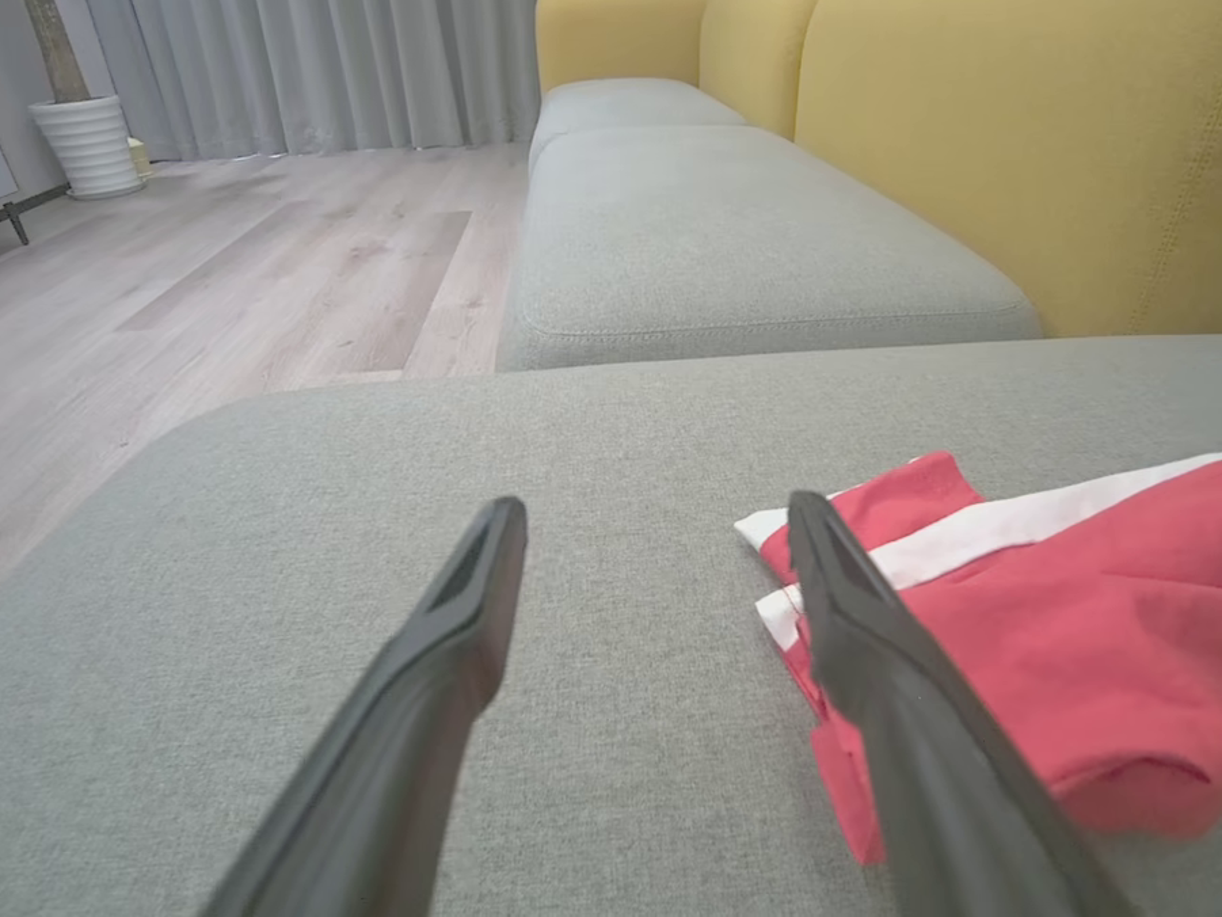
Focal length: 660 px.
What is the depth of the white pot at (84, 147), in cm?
260.5
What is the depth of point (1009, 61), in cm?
76.4
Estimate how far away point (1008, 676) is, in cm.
18.1
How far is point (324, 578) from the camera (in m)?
0.296
